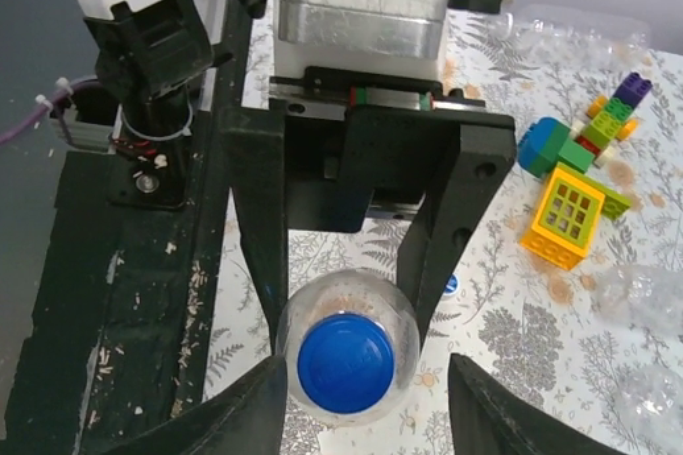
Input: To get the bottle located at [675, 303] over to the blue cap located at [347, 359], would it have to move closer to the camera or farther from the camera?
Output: closer
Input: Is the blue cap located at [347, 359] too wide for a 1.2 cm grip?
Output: yes
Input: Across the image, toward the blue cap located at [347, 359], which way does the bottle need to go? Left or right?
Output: left
